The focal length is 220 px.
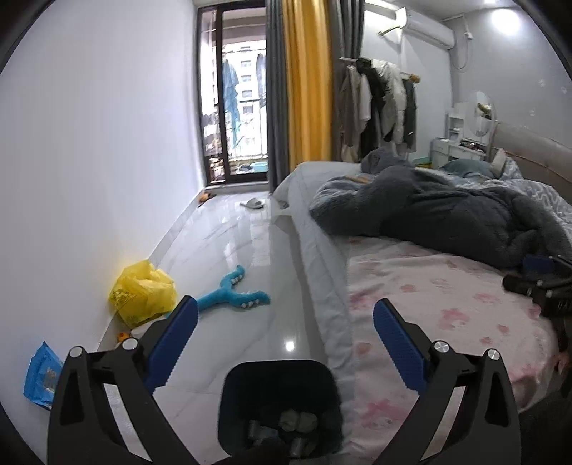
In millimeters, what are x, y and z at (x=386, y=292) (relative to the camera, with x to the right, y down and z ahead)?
(175, 95, 341)

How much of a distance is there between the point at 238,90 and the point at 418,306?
10.620 feet

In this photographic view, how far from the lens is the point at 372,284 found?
14.42 inches

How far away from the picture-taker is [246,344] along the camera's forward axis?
729 mm

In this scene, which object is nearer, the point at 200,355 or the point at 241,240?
the point at 200,355

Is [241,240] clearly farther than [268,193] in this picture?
No

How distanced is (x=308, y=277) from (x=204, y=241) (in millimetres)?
935

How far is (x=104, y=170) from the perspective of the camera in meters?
0.69

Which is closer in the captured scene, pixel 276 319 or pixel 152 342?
pixel 152 342

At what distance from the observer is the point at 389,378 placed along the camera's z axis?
22.8 cm

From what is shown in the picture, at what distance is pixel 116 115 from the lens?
0.69 m

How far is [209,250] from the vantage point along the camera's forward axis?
1.30 meters

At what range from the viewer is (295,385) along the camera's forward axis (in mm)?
433

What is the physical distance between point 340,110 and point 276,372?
1978 millimetres

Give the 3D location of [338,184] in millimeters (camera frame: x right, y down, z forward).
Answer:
(155, -152, 605)

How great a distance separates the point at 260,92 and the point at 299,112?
1.34 metres

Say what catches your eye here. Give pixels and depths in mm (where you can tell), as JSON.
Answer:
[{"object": "blue toy", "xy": [234, 293], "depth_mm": 908}, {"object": "crumpled yellow bag", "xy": [143, 292], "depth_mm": 739}, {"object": "bin", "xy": [281, 408], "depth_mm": 477}, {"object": "dark blanket", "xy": [447, 211], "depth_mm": 425}, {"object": "bed", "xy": [447, 304], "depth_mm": 286}, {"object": "blue packet", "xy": [41, 376]}]

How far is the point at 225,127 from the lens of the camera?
2.06m
